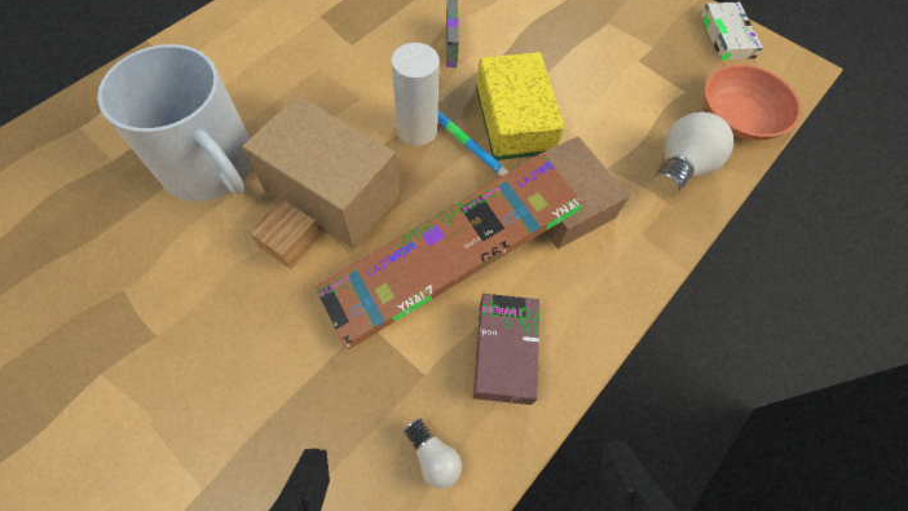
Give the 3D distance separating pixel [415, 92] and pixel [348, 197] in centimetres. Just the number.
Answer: 11.1
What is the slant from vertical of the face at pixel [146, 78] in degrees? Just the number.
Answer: 0
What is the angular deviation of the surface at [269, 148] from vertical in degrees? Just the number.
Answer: 90
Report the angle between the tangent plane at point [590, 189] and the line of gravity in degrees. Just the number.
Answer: 90
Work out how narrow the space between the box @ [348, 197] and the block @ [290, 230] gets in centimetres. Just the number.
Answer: 0.6
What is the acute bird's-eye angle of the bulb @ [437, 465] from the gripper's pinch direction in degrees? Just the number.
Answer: 54
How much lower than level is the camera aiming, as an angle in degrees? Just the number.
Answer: 64
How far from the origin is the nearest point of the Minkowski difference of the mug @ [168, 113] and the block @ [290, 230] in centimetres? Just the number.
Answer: 2.7
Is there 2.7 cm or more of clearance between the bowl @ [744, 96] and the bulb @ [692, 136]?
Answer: No.
